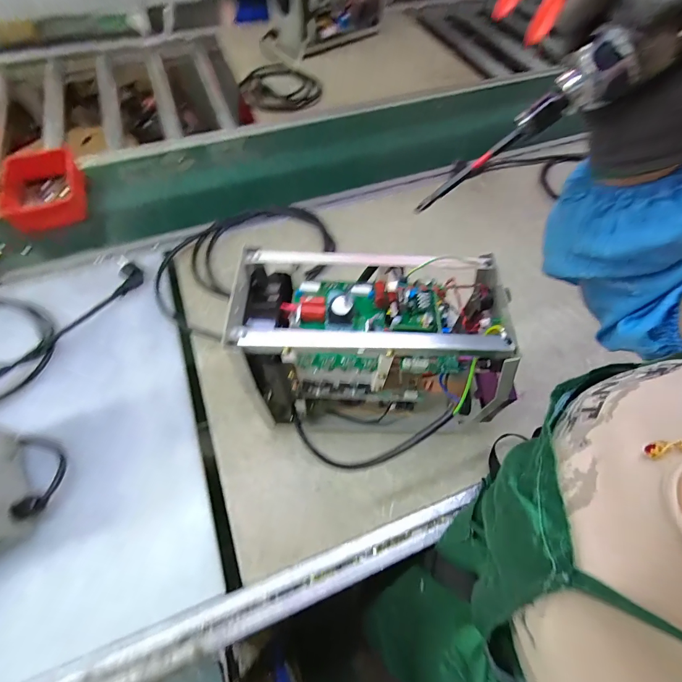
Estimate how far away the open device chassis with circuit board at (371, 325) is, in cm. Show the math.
Edge pixels: (222, 340), (519, 347)
Real size ≈ 37.9 cm
Size in pixels = sqrt((519 - 222)^2 + (347 - 340)^2) = 297 px
Focal length ≈ 350 px
Distance = focal length * real size / size in pixels = 350 * 37.9 / 297 = 44.7 cm
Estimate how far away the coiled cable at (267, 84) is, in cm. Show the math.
Edge pixels: (238, 87), (322, 87)
Real size ≈ 24.5 cm
Size in pixels = 322 - 238 = 84 px
Distance = focal length * real size / size in pixels = 350 * 24.5 / 84 = 102.1 cm
